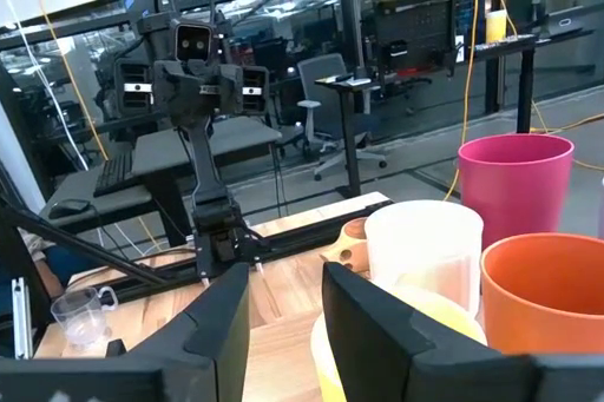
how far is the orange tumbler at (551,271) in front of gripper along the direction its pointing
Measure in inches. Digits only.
4.3
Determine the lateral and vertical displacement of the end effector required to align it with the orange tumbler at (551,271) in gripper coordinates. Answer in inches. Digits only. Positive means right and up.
6.8, -2.4
